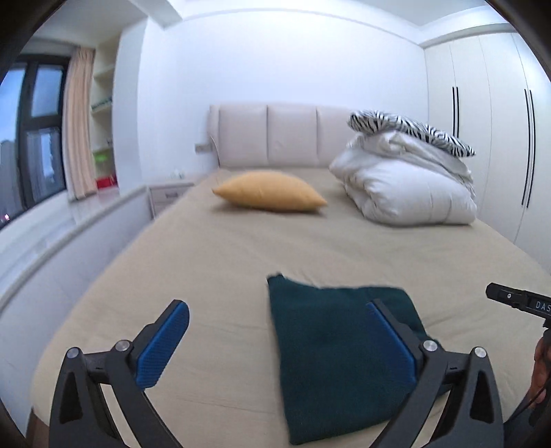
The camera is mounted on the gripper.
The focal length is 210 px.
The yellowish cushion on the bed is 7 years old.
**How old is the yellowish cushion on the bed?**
7 years old.

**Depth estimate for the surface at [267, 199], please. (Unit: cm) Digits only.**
72

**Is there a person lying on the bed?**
No, nobody is lying on the bed.

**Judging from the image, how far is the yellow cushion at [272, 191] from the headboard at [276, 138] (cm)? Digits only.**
111

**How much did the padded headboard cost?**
Can't tell from the photo.

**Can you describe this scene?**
This is a bright bedroom with a large bed, white walls, white wardrobe doors on the right and a window on the left. A dark piece of fabric lies near the front of the bed, with a yellowish cushion and a bundle of white bedding farther back. Black and blue gripper fingers reach in from the bottom of the view.

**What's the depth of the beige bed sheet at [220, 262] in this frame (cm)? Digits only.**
47

